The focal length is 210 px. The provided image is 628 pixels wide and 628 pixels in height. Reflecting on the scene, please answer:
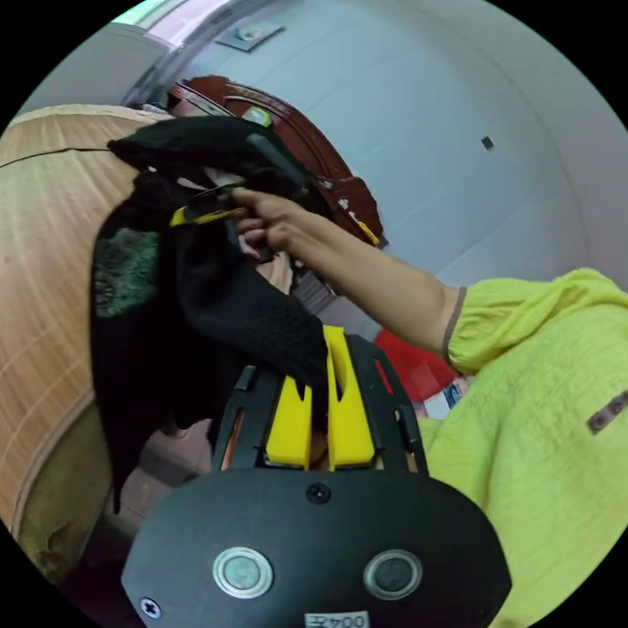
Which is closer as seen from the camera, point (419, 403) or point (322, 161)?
point (322, 161)

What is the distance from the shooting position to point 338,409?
0.239 ft

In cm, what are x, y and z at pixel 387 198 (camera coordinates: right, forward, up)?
(57.5, 147.4, 93.4)

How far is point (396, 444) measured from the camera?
0.06m

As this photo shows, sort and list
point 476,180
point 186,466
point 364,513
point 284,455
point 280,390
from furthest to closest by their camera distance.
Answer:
1. point 476,180
2. point 186,466
3. point 280,390
4. point 284,455
5. point 364,513

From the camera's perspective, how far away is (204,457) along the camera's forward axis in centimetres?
63.6

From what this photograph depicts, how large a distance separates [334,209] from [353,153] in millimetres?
575

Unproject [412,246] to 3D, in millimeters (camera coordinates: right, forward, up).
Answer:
(836, 1618, 584)

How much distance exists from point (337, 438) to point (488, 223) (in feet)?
6.84

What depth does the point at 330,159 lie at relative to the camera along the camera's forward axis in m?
1.31

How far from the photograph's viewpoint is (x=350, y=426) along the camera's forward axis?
0.220 feet

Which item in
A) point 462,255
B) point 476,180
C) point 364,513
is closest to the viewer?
point 364,513

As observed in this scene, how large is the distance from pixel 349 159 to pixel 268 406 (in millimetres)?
1846

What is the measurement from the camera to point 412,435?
2.46 inches

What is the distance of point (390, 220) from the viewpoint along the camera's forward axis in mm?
1560

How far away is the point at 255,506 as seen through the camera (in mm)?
38

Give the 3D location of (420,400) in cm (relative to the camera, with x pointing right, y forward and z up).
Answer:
(127.9, 216.2, -101.4)

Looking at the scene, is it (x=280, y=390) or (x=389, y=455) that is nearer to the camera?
(x=389, y=455)

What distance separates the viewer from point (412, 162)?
127.1 cm

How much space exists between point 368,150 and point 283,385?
6.083 feet

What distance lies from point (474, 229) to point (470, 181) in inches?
15.99

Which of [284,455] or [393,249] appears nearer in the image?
[284,455]

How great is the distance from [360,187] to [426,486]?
67.18 inches
